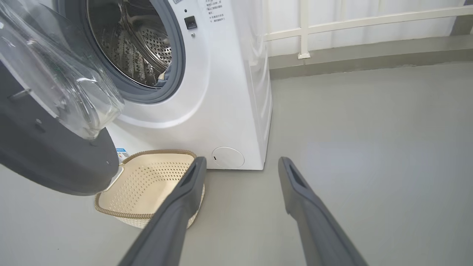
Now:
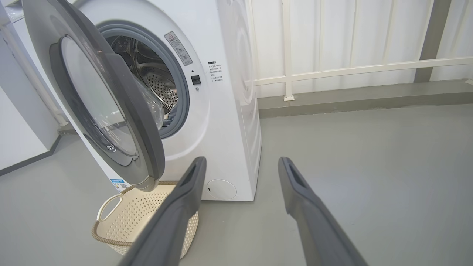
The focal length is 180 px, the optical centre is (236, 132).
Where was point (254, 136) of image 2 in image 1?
[263, 98]
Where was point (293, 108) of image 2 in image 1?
[308, 66]
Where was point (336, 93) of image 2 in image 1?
[359, 48]
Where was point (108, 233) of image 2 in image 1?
[111, 203]
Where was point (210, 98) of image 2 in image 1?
[209, 48]
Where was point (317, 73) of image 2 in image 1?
[339, 23]
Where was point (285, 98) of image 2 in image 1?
[300, 55]
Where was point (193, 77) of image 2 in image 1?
[186, 19]
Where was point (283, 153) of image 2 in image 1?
[295, 119]
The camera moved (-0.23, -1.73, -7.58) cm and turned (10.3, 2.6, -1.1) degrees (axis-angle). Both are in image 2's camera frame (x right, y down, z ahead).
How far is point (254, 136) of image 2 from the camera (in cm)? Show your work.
Same point in image 1: (263, 98)
Lens distortion: small
With the camera's turn undone = (263, 98) rotated by (-10.3, -2.6, 1.1) degrees = (255, 131)
Shift in y = 131 - 136 = -5 px, too small to triangulate
Depth ≈ 67.4 cm
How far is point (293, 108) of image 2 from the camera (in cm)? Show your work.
Same point in image 1: (308, 66)
Lens distortion: small
With the camera's turn undone = (308, 66) rotated by (-10.3, -2.6, 1.1) degrees = (296, 103)
Shift in y = 103 - 108 = -5 px, too small to triangulate
Depth ≈ 108.0 cm
